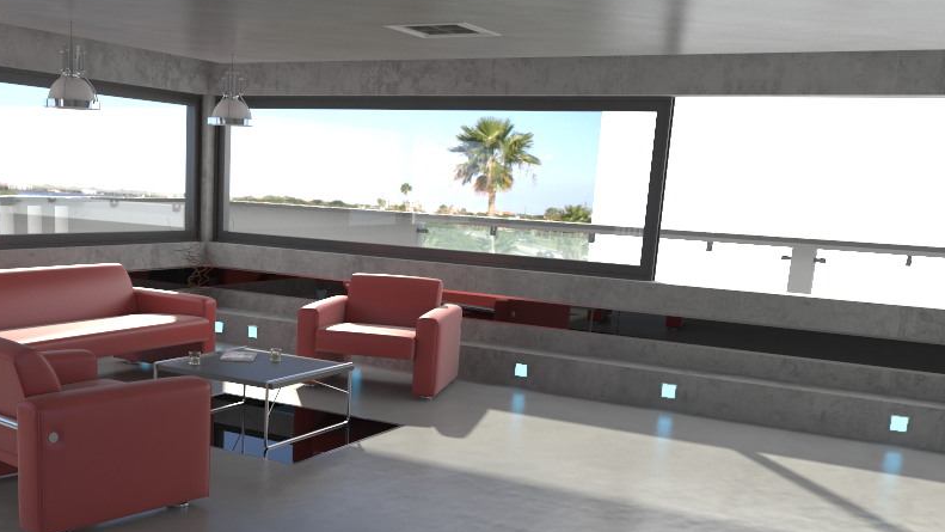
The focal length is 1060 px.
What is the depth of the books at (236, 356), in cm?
752.7
